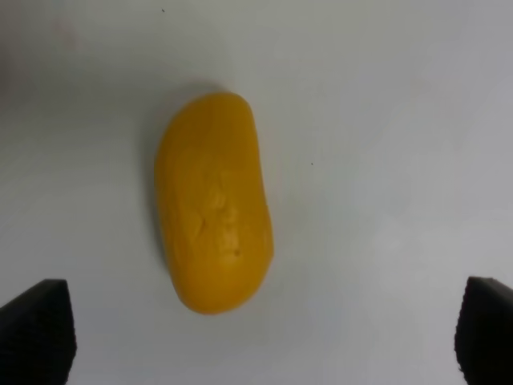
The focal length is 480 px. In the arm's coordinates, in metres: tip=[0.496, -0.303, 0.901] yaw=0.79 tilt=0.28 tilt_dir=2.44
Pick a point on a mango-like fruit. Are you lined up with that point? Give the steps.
Mango-like fruit: at (212, 210)
Spot straight below the gripper: (268, 224)
Error right in the image ≈ -0.027 m
Error up in the image ≈ 0.010 m
Image right, in the arm's axes = (cos(yaw), sin(yaw)) = (cos(0.79), sin(0.79)) = (0.704, 0.710)
Image up, in the arm's axes = (-sin(yaw), cos(yaw)) = (-0.710, 0.704)
Move = error right × image right + error up × image up = -0.027 × (0.704, 0.710) + 0.010 × (-0.710, 0.704) = (-0.026, -0.012) m
Target = tip + move = (0.496, -0.303) + (-0.026, -0.012) = (0.470, -0.315) m
Length of the move = √((-0.026)² + (-0.012)²) = 0.029 m
Lined up (within 0.02 m)? 0.029 ≥ 0.02, so no
